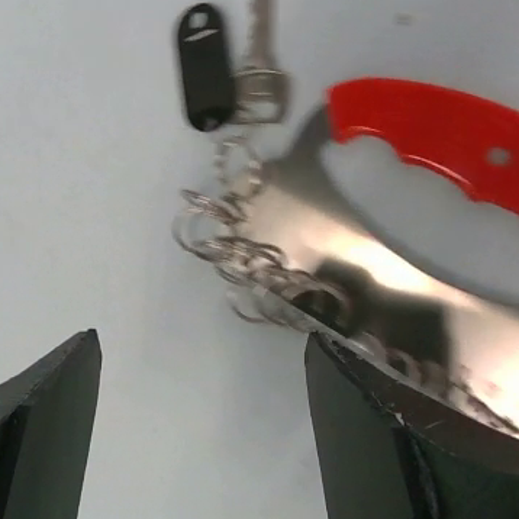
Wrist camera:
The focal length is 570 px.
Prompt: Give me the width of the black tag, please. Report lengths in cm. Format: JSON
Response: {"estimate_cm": 1.9}

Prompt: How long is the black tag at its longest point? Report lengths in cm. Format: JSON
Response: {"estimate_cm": 4.7}

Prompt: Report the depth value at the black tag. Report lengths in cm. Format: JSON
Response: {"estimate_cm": 21.2}

